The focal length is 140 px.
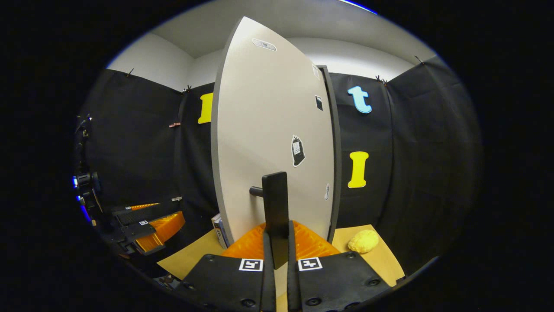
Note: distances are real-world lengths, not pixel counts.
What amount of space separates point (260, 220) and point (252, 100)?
0.540 feet

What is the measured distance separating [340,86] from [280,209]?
1025 mm

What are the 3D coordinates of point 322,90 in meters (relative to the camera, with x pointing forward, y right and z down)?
(0.314, 0.120, -0.208)

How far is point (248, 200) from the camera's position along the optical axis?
0.471 feet

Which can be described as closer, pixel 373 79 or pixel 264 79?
pixel 264 79

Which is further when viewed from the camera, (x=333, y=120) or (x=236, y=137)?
(x=333, y=120)

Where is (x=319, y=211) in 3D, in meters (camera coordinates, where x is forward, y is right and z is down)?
(0.282, 0.093, 0.133)

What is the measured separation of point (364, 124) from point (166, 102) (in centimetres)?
158.4

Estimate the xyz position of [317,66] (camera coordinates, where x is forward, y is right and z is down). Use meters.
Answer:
(0.331, 0.125, -0.328)

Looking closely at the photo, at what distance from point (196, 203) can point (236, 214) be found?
3.413 feet

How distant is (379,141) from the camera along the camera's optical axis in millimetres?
765

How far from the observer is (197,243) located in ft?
1.657

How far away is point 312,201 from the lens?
0.257m

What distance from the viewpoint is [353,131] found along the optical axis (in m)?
0.795

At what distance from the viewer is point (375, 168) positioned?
0.777 m

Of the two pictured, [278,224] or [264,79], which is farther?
[264,79]

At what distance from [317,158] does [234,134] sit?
0.188m

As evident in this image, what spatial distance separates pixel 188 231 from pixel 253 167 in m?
1.278

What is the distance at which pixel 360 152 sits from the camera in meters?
0.794

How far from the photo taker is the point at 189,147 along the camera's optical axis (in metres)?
0.896

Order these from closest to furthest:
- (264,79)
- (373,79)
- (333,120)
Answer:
(264,79) → (333,120) → (373,79)

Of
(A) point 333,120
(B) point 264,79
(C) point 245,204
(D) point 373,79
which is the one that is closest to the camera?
(C) point 245,204

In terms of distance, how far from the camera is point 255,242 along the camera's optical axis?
10.1 cm
